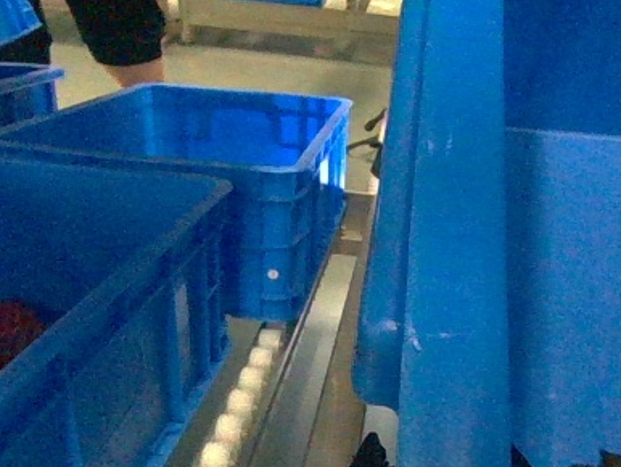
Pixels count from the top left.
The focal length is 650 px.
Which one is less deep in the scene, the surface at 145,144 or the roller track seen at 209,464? the roller track seen at 209,464
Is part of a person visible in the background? Yes, at the upper left.
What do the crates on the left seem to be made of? They seem to be made of hard molded plastic.
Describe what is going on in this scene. Several blue crates stand around a track of small pale rollers with a metal rail beside it. A large blue surface fills much of the right side, close to the camera. In the background, part of a person in dark clothing can be seen at the upper left.
